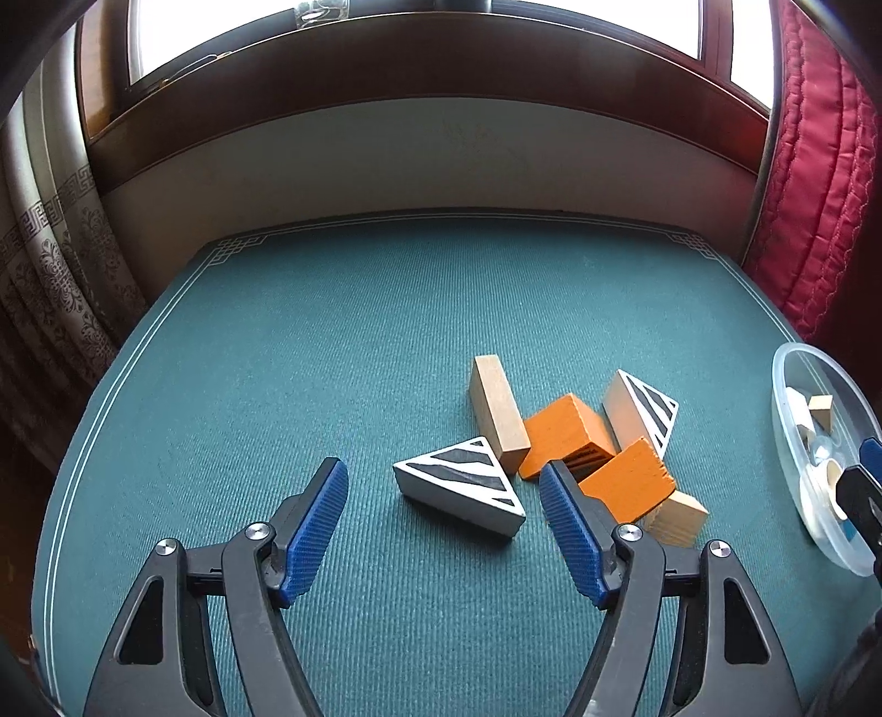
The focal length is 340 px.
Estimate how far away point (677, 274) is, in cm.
30.5
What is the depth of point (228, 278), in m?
0.310
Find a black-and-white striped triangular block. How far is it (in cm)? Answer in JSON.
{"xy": [638, 409], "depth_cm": 15.1}
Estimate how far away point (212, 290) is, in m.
0.295
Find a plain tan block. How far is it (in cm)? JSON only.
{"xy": [500, 424], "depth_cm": 15.2}
